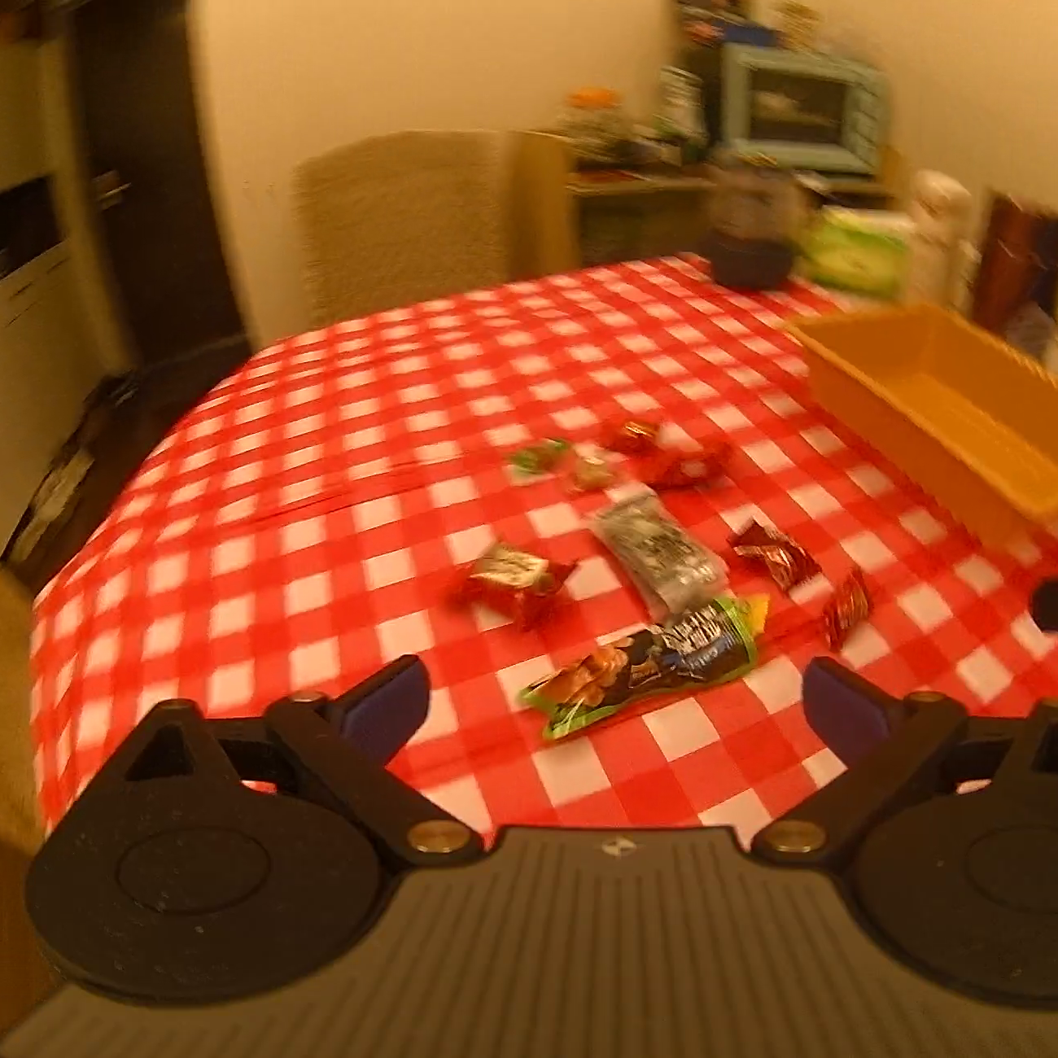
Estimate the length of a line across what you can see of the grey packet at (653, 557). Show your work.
Real span: about 4.3 cm
Opposite edges: (626, 576), (689, 533)
Apparent span = sqrt((689 - 626)^2 + (576 - 533)^2) = 76 px
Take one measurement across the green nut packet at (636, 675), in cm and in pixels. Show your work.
Real span: about 11.7 cm
Opposite edges: (543, 715), (765, 621)
Apparent span = sqrt((765 - 543)^2 + (715 - 621)^2) = 241 px
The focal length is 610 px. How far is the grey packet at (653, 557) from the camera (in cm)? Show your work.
Depth = focal length * real span / apparent span = 610 * 4.3 / 76 = 34.5 cm
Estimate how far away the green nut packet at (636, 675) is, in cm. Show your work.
Depth = focal length * real span / apparent span = 610 * 11.7 / 241 = 29.6 cm
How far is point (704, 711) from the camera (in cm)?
27.7
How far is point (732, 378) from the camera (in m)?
0.53
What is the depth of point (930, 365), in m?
0.54
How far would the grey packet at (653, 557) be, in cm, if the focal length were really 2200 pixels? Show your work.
Depth = focal length * real span / apparent span = 2200 * 4.3 / 76 = 124.5 cm
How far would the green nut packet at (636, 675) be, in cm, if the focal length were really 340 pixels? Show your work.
Depth = focal length * real span / apparent span = 340 * 11.7 / 241 = 16.5 cm
